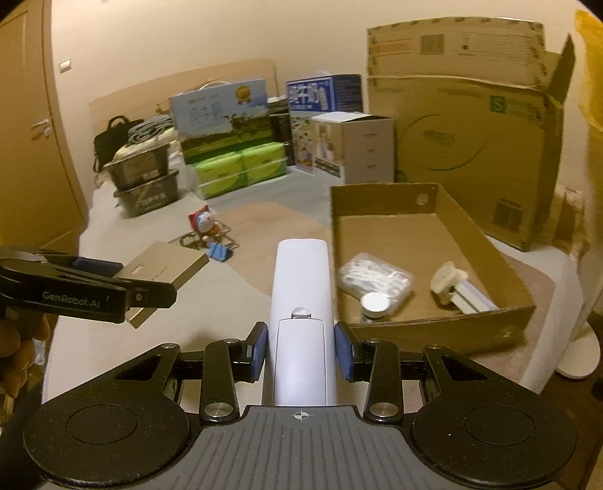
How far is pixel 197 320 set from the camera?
0.347 m

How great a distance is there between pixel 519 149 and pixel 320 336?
43.3cm

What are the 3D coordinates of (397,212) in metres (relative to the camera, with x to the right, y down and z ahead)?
(0.186, -0.094, 0.518)

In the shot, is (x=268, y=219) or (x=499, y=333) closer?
(x=499, y=333)

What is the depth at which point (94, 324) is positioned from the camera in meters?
0.348

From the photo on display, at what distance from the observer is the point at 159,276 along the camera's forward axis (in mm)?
204

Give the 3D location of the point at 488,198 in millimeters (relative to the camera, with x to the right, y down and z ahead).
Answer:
(327, -110, 406)

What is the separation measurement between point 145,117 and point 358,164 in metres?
1.531

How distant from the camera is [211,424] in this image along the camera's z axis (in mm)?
53

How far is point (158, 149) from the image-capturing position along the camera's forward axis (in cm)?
65.2

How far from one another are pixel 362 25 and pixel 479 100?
1157 millimetres

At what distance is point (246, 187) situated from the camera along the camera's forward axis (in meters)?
0.746

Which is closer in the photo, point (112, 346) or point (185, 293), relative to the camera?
point (112, 346)

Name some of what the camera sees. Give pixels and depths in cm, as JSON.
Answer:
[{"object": "long white remote-like handset", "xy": [302, 302], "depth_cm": 14.8}, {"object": "white rail", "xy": [458, 287], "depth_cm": 27.2}, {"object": "shallow cardboard tray", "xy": [445, 330], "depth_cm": 23.0}, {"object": "small round metal-topped tin", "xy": [375, 303], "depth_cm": 29.5}]

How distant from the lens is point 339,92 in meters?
0.564

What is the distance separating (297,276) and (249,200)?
53.7cm

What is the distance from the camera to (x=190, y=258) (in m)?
0.215
